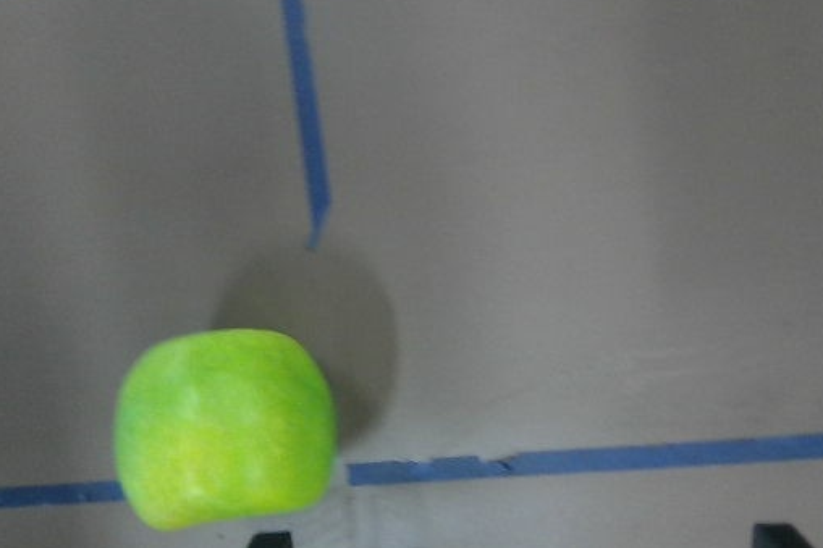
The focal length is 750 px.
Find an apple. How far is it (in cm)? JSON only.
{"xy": [223, 419], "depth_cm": 26.5}
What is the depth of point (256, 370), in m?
0.272
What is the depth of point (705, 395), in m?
0.295
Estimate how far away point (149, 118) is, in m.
0.333
